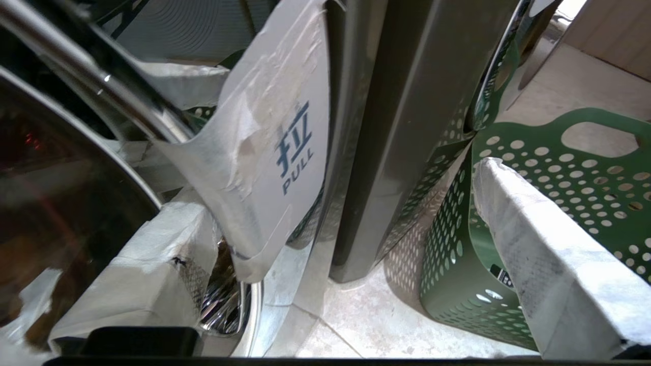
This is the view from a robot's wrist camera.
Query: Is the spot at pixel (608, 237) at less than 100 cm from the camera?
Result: Yes.
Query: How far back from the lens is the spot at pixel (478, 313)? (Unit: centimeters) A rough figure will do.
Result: Approx. 47 cm.
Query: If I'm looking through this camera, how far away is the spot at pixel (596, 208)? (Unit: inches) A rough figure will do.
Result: Approx. 21 in.
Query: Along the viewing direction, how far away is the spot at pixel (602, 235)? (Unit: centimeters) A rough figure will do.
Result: Approx. 56 cm.
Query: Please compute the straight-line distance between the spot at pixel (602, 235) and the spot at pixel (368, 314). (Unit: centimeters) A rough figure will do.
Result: Approx. 43 cm.
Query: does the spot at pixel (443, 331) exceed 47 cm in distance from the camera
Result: Yes.
